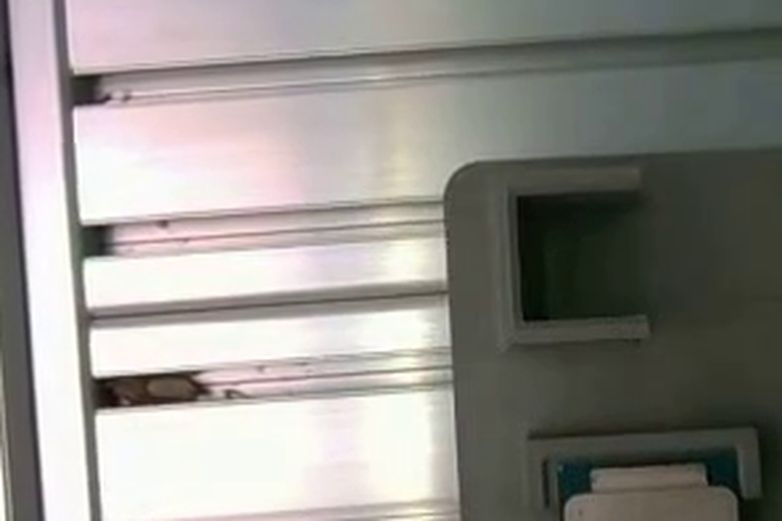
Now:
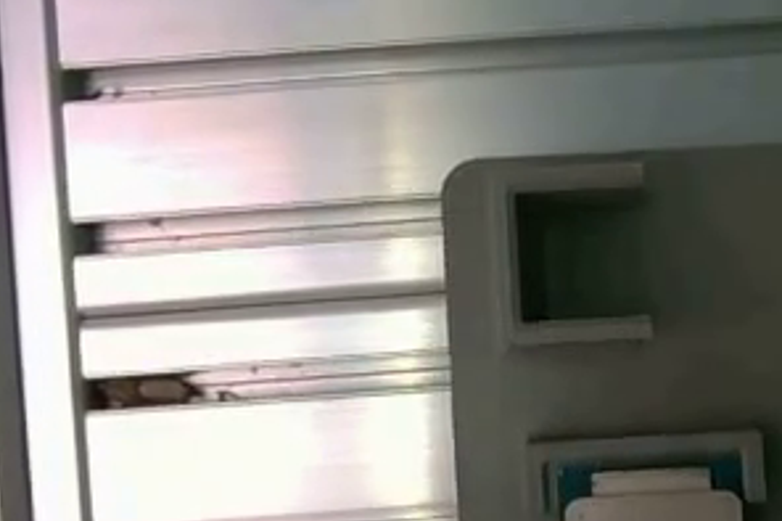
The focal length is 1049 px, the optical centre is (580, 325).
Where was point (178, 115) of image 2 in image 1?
[185, 119]
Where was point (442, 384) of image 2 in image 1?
[444, 383]
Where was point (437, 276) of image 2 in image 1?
[439, 277]
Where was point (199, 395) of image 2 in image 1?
[206, 393]
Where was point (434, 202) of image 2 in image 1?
[436, 204]
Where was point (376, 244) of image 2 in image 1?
[380, 245]
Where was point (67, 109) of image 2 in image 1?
[77, 113]
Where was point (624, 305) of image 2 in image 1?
[623, 305]
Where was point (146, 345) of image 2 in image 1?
[154, 344]
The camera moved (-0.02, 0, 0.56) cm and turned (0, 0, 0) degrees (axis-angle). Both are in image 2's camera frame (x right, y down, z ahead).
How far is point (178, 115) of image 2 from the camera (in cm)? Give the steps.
In image 1: (185, 119)
Lens distortion: small
Without the rotation = (185, 119) rotated by (0, 0, 0) degrees = (185, 119)
Parallax in x = 185 − 178 = 7 px, too small to triangulate
Estimated depth ≈ 26.6 cm
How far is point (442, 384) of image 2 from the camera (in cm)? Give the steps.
In image 1: (444, 383)
Lens distortion: small
Without the rotation = (444, 383) rotated by (0, 0, 0) degrees = (444, 383)
Parallax in x = 444 − 442 = 2 px, too small to triangulate
Estimated depth ≈ 26.7 cm
